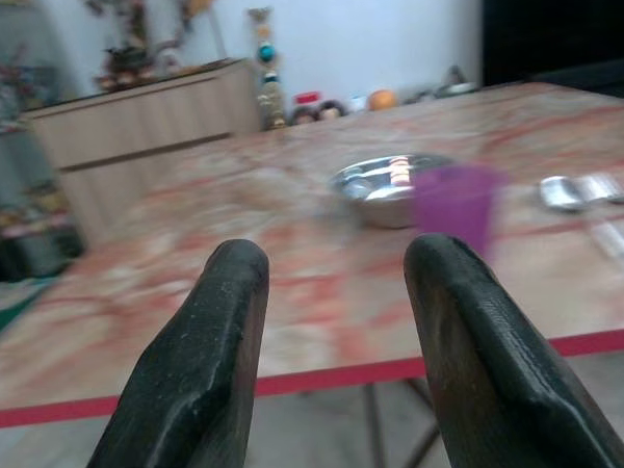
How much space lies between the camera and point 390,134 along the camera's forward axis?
81.6 cm

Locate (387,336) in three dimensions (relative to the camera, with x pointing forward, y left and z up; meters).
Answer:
(0.301, -0.054, -0.073)

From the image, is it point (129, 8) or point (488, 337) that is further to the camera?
point (129, 8)

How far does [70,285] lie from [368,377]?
380 millimetres

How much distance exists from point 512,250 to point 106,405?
13.93 inches

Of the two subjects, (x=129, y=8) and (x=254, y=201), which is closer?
(x=254, y=201)

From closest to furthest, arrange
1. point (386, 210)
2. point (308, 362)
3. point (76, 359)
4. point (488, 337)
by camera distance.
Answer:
point (488, 337) < point (308, 362) < point (76, 359) < point (386, 210)

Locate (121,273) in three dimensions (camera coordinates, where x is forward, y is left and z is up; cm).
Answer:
(48.6, 22.2, -4.5)

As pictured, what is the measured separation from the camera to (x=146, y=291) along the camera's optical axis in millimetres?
435

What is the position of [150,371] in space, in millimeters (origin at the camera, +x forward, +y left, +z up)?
(60, 23, -20)

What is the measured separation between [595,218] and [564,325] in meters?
0.167

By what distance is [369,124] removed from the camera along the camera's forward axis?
3.000ft

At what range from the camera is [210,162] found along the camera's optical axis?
0.884m

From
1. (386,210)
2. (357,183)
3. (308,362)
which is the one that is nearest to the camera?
(308,362)

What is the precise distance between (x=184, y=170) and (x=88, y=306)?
494 mm

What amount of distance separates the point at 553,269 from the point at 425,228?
11.2 centimetres

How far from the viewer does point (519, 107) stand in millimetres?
845

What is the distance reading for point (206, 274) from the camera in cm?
8.5

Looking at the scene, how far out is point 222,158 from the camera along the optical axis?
0.889 meters

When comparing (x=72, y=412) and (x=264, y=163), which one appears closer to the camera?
(x=72, y=412)

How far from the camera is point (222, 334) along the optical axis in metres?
0.064

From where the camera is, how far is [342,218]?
49.7 cm

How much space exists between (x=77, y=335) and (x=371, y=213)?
306mm
